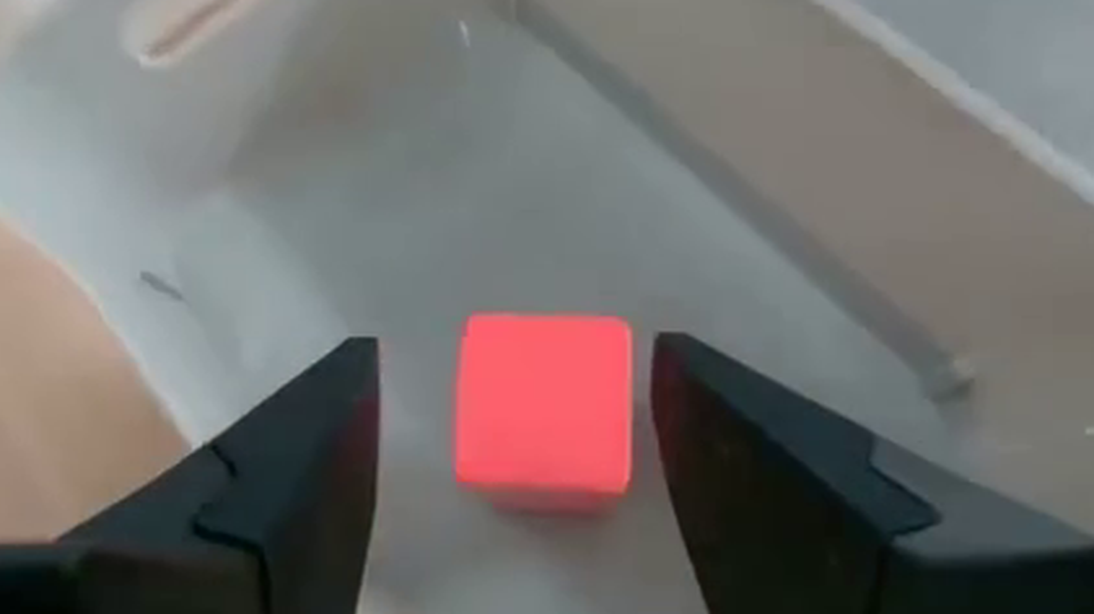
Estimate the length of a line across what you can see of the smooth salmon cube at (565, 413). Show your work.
True size ≈ 3.0 cm
Edges: (452, 413), (631, 413)
Size in pixels = 631 − 452 = 179 px
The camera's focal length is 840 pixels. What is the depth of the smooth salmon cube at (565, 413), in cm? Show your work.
Depth = focal length × true size / size in pixels = 840 × 3.0 / 179 = 14.1 cm
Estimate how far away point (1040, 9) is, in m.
0.226
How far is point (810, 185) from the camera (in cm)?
18.7
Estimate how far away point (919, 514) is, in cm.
6.1
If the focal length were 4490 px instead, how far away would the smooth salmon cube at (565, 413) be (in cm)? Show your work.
Depth = focal length × true size / size in pixels = 4490 × 3.0 / 179 = 75.3 cm
